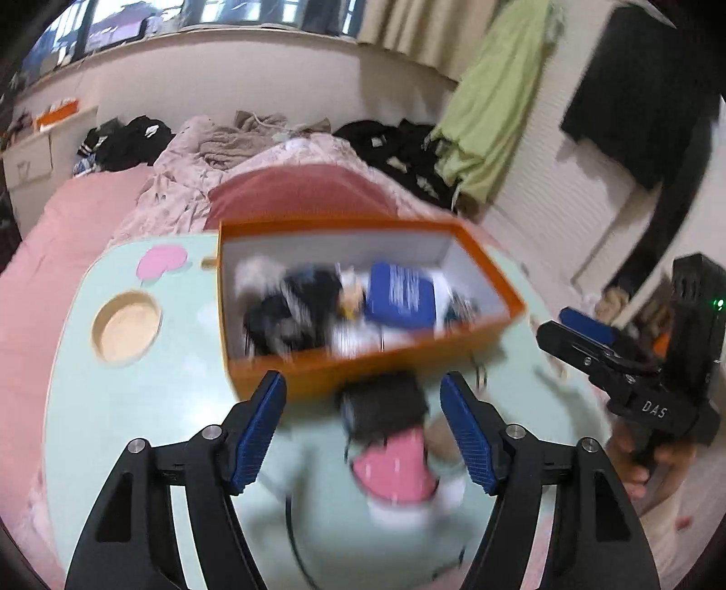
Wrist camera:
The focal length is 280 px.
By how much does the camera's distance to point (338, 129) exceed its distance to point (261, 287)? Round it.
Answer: 92 cm
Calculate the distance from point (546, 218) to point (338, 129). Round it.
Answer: 98 cm
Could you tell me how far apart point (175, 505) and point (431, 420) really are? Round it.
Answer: 18 cm
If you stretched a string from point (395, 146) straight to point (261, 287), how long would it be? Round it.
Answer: 126 cm
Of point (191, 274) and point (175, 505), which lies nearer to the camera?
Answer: Point (175, 505)
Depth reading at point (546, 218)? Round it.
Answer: 87 cm
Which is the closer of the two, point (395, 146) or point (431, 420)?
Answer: Point (431, 420)
